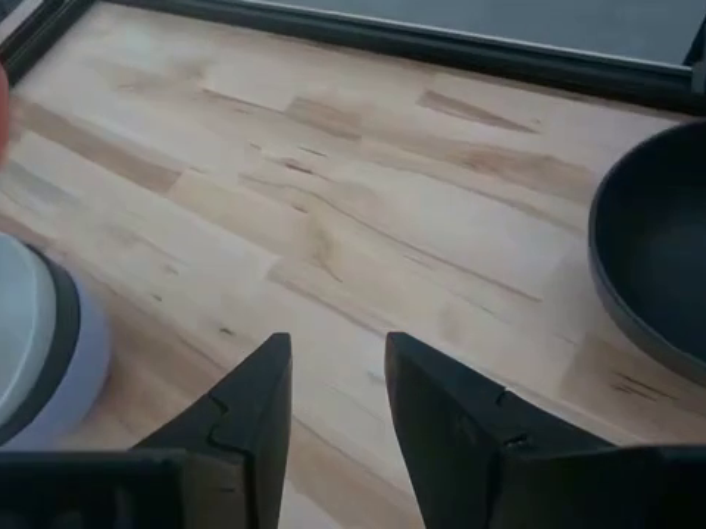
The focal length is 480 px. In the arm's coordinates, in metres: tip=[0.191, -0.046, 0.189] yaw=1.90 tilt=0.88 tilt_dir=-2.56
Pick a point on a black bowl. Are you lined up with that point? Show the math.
Black bowl: pixel (689, 265)
Where the gripper would land if it went straight down: (413, 454)
Error right in the picture ≈ 0.171 m
Error up in the picture ≈ 0.096 m
Picture right, in the arm's axes = (cos(yaw), sin(yaw)) = (cos(1.90), sin(1.90)) = (-0.323, 0.946)
Picture up, in the arm's axes = (-sin(yaw), cos(yaw)) = (-0.946, -0.323)
Move = error right × picture right + error up × picture up = 0.171 × (-0.323, 0.946) + 0.096 × (-0.946, -0.323) = (-0.146, 0.131) m
New position = tip + move = (0.191, -0.046) + (-0.146, 0.131) = (0.045, 0.085) m
Length of the move = √((-0.146)² + 0.131²) = 0.196 m
Lined up (within 0.02 m)? 0.196 ≥ 0.02, so no
